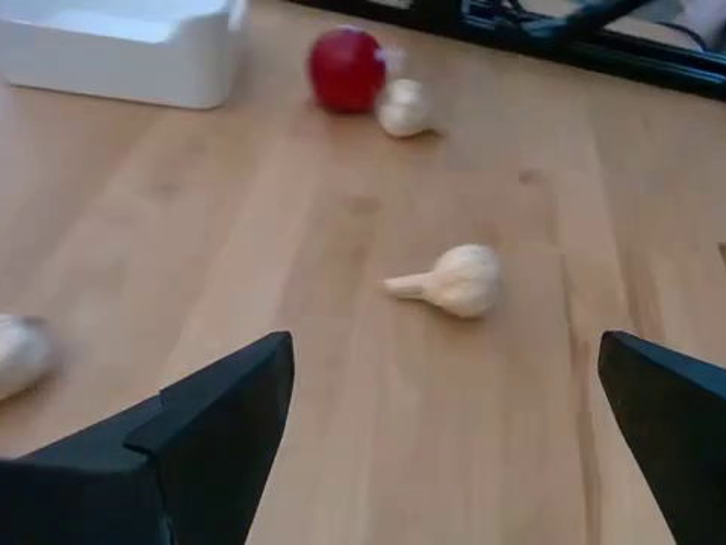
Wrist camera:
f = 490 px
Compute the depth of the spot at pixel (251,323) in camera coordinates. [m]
Around 0.295 m.

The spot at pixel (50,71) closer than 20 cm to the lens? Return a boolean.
False

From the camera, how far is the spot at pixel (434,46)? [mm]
Its depth is about 534 mm.

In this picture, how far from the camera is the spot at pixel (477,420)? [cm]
27.0 cm or so.

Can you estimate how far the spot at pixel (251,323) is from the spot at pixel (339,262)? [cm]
That's roughly 7.1 cm.

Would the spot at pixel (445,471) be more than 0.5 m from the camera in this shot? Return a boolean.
False

